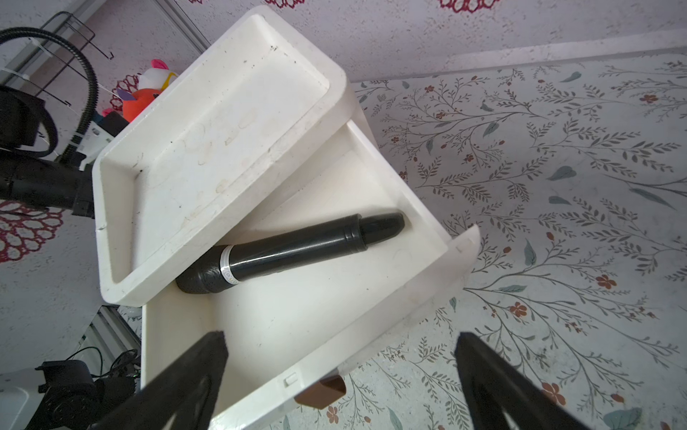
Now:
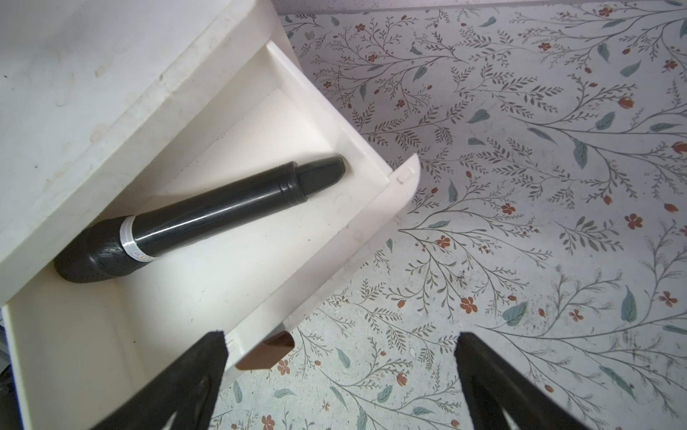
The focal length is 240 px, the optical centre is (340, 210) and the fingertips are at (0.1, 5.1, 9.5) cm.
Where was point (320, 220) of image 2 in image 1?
[379, 271]
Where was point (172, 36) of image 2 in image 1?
[277, 118]
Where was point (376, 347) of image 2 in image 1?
[433, 417]
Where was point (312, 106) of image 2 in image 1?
[379, 168]
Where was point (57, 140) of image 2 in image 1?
[195, 188]
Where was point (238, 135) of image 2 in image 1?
[315, 187]
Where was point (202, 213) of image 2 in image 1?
[281, 250]
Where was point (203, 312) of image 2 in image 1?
[270, 340]
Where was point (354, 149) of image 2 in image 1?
[413, 211]
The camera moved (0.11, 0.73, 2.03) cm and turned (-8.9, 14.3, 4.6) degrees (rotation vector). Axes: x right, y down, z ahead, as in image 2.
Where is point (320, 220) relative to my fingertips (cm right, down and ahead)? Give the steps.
Match in image 1: (379, 271)
Lens distortion: small, but non-square pixels can throw off triangulation
Estimated depth ≈ 19.1 cm
Right of the camera = (x - centre x) × depth / focal length = (320 - 340) × 19.1 / 240 = -1.6 cm
Down from the camera = (y - centre y) × depth / focal length = (220 - 210) × 19.1 / 240 = 0.8 cm
From the fingertips = (right, down, depth) - fingertips = (-1.6, 0.8, 19.1) - (0.1, 5.1, 9.5) = (-1.7, -4.3, 9.6) cm
Between the fingers? no
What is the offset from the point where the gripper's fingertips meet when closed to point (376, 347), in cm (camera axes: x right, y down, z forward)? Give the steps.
Match in image 1: (433, 417)
Lens distortion: small
Without the rotation = (433, 417) rotated by (8.9, -14.3, -4.6) degrees = (375, 345)
Parallax in y = 345 - 347 = -2 px, too small to triangulate
Estimated depth ≈ 30.5 cm
Right of the camera ≈ 4.5 cm
Down from the camera ≈ 16.2 cm
From the fingertips = (right, down, depth) - fingertips = (4.5, 16.2, 30.5) - (0.1, 5.1, 9.5) = (4.4, 11.1, 21.0) cm
Between the fingers? no
